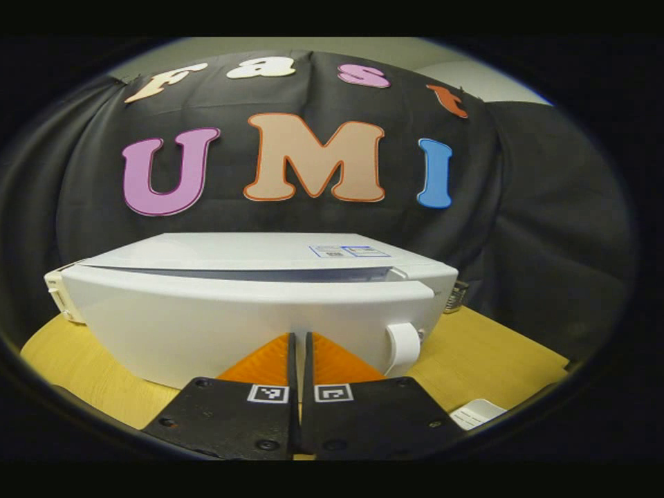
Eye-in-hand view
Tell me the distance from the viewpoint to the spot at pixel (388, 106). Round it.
53 centimeters

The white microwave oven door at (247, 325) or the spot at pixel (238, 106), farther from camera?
the spot at pixel (238, 106)

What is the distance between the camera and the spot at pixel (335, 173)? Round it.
53 centimeters

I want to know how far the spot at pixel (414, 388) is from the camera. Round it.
8 centimeters

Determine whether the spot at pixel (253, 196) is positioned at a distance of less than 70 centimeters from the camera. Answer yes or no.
yes

